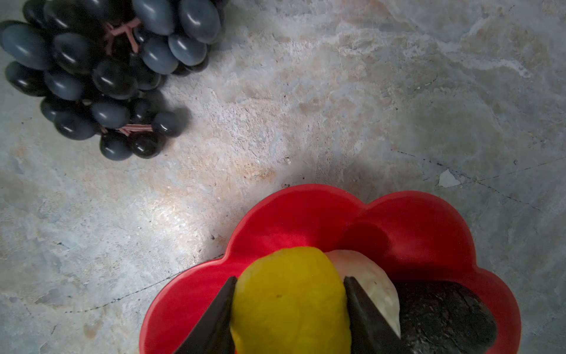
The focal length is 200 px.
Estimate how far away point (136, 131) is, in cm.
13.7
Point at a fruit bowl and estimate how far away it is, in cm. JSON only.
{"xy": [409, 231], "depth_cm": 14.1}
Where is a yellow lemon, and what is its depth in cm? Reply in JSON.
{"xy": [289, 310], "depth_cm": 6.9}
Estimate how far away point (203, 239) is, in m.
0.163
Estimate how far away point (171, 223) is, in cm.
16.0
